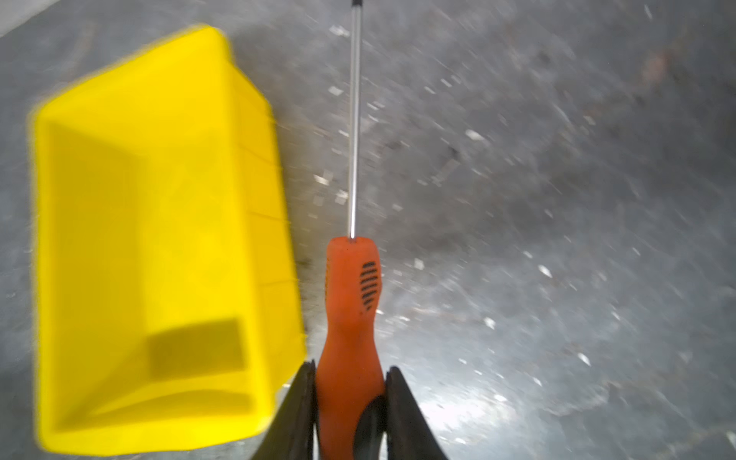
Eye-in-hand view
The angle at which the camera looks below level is 78 degrees.
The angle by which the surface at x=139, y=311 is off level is 88 degrees.
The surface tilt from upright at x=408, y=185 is 90 degrees.
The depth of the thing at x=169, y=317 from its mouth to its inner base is 7.1 centimetres.
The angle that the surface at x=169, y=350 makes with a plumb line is 89 degrees.
